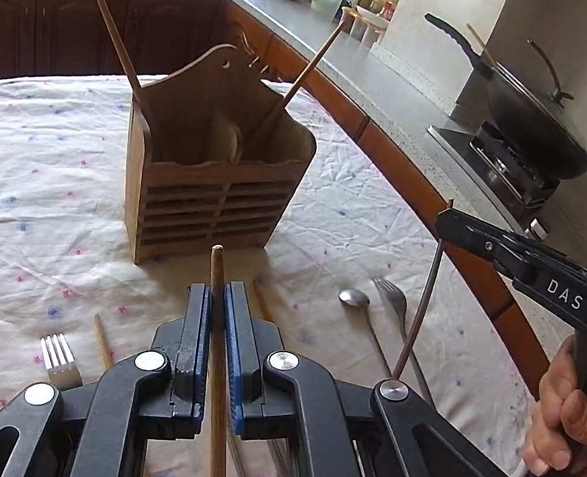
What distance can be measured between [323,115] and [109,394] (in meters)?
0.664

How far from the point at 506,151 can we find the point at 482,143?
65mm

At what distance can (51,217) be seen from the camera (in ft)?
0.962

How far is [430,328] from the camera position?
0.406 metres

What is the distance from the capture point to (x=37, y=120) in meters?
0.366

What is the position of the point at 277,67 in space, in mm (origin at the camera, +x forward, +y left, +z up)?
(950, 30, 490)

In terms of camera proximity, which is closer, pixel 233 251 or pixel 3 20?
pixel 233 251

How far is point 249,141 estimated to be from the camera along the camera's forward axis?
1.082 ft

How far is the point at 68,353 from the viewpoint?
8.80 inches

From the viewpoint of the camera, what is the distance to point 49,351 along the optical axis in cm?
21.7

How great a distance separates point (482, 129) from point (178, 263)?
0.714m

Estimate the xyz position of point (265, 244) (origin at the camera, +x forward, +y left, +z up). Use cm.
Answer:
(39.0, 3.0, -0.7)

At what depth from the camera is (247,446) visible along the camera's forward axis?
9.61 inches

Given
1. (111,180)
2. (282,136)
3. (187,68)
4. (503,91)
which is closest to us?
(187,68)

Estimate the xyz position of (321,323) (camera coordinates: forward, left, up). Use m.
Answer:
(0.351, -0.030, -0.084)

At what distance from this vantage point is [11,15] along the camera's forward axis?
2.570 feet

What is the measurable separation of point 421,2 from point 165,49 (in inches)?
39.41

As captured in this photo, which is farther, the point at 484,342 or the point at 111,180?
the point at 484,342

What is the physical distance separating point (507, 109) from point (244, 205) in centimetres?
62.2

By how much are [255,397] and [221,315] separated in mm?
49

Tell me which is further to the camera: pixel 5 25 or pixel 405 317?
pixel 5 25

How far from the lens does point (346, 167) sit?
0.563 m

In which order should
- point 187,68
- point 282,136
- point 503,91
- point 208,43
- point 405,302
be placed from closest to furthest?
point 187,68
point 282,136
point 405,302
point 503,91
point 208,43
